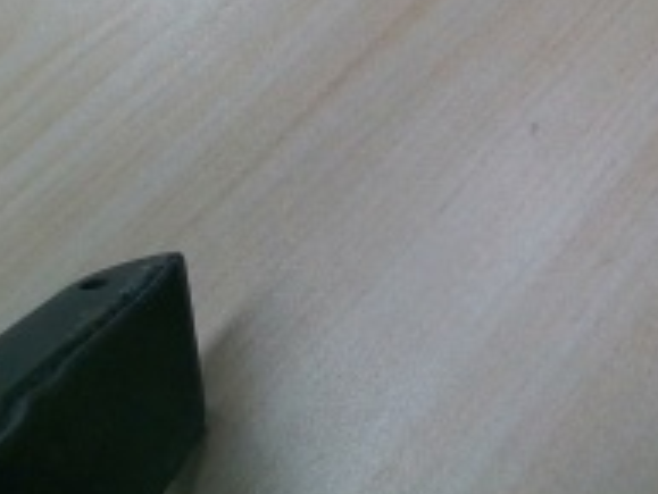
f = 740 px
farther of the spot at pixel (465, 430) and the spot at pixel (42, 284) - the spot at pixel (42, 284)
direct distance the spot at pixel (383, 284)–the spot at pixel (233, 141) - 3.6 cm
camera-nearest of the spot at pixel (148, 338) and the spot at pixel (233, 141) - the spot at pixel (148, 338)
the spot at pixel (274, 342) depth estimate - 10.9 cm
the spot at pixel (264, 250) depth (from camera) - 11.6 cm
